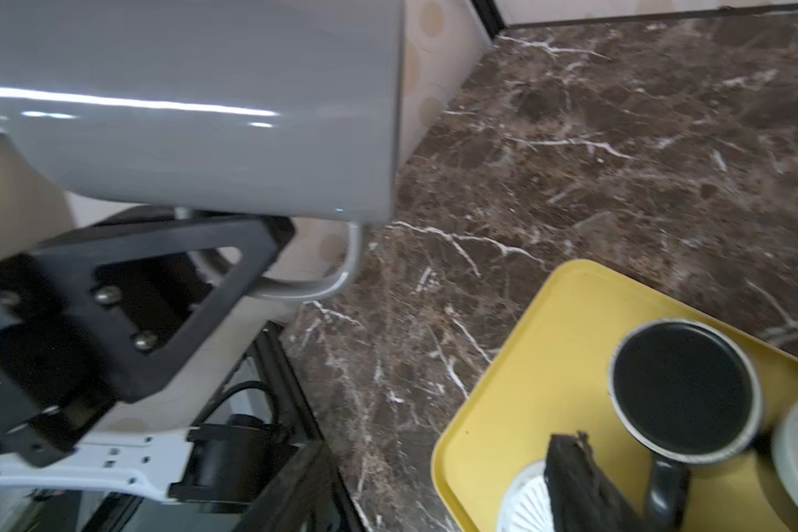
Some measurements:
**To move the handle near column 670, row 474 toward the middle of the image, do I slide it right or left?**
Left.

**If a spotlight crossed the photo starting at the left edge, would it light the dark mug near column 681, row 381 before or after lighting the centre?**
After.

